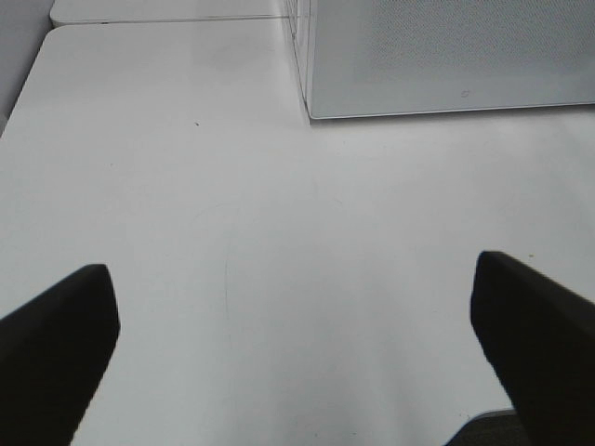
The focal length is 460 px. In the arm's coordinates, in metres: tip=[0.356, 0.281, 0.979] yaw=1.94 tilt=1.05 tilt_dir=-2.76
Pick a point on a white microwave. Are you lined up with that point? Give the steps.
White microwave: at (375, 56)
Going straight down, the gripper lands: below the image
Offset right in the image: about 0.082 m
Offset up in the image: about 0.356 m
Image right, in the arm's axes = (cos(yaw), sin(yaw)) = (cos(1.94), sin(1.94)) = (-0.361, 0.933)
Image up, in the arm's axes = (-sin(yaw), cos(yaw)) = (-0.933, -0.361)
Move = offset right * image right + offset up * image up = 0.082 * (-0.361, 0.933) + 0.356 * (-0.933, -0.361) = (-0.362, -0.052) m
New position = tip + move = (0.356, 0.281) + (-0.362, -0.052) = (-0.006, 0.229) m
Distance to move = sqrt((-0.362)^2 + (-0.052)^2) = 0.366 m
Lined up (within 0.02 m)? 0.366 >= 0.02, so no
